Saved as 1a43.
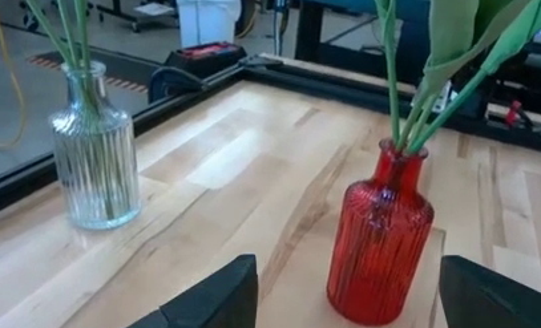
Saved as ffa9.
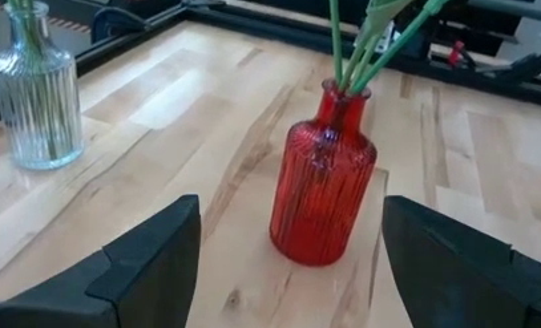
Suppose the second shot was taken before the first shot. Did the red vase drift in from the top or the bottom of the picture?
the top

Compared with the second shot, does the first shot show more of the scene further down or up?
up

